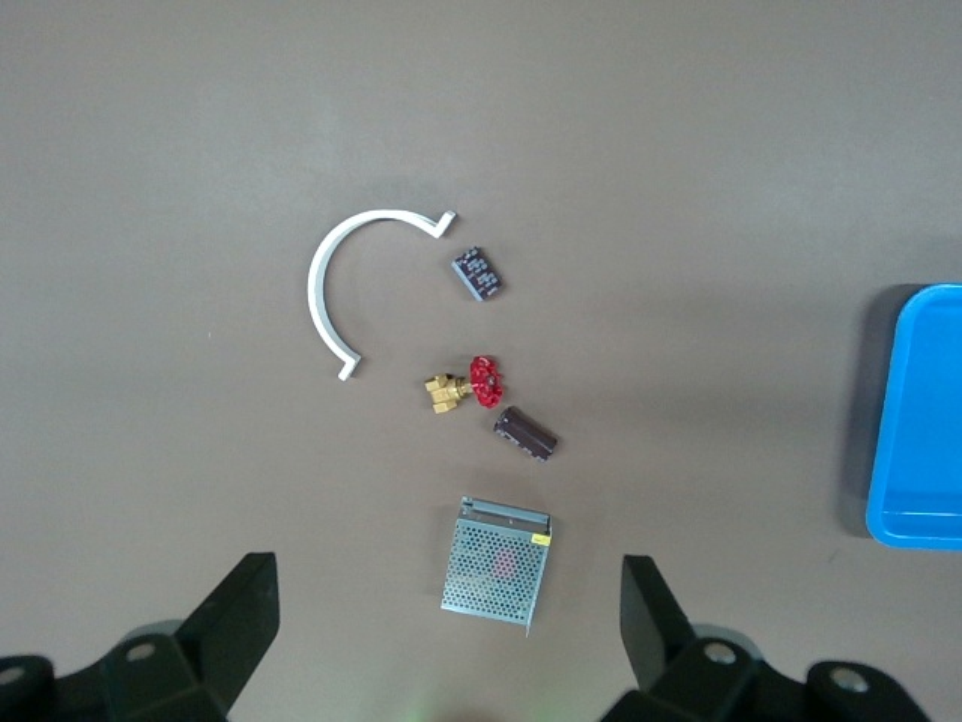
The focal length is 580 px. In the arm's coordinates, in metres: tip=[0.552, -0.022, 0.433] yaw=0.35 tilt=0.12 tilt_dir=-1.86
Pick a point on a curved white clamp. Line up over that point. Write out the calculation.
Curved white clamp: at (436, 229)
Spot straight below the gripper: (506, 349)
Error right in the picture ≈ -0.064 m
Error up in the picture ≈ 0.120 m
Picture right, in the arm's axes = (cos(yaw), sin(yaw)) = (cos(0.35), sin(0.35)) = (0.939, 0.343)
Picture up, in the arm's axes = (-sin(yaw), cos(yaw)) = (-0.343, 0.939)
Move = error right · picture right + error up · picture up = -0.064 · (0.939, 0.343) + 0.120 · (-0.343, 0.939) = (-0.101, 0.091) m
Target = tip + move = (0.552, -0.022) + (-0.101, 0.091) = (0.451, 0.069) m
Length of the move = √((-0.101)² + 0.091²) = 0.136 m
Lined up before moving (within 0.02 m)? 0.136 ≥ 0.02, so no
